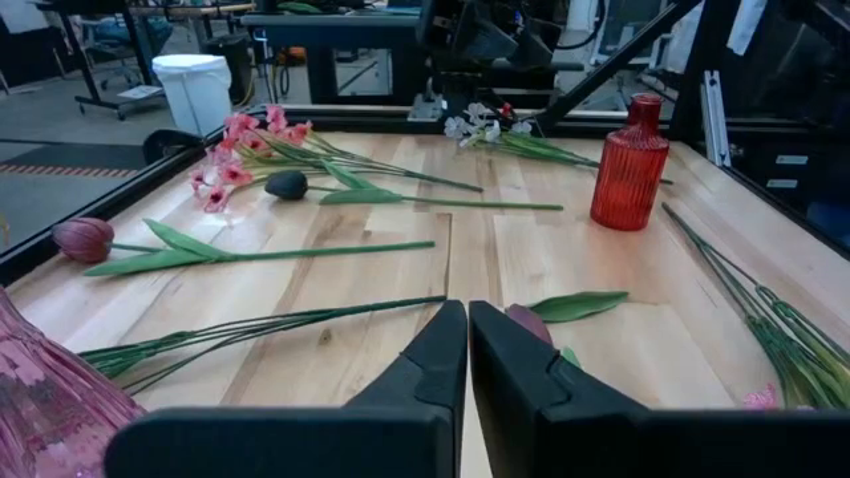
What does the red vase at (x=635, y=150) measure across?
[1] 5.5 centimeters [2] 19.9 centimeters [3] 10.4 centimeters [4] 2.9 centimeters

1

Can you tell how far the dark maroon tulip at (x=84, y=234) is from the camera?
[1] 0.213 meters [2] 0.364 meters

2

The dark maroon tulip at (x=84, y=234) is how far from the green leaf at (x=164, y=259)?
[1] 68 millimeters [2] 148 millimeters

1

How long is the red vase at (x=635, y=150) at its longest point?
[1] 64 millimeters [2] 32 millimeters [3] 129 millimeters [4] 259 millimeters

3

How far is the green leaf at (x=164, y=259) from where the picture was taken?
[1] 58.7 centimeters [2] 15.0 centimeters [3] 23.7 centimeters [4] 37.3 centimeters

4

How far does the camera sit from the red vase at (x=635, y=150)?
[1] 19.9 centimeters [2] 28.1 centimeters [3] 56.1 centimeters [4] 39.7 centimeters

4

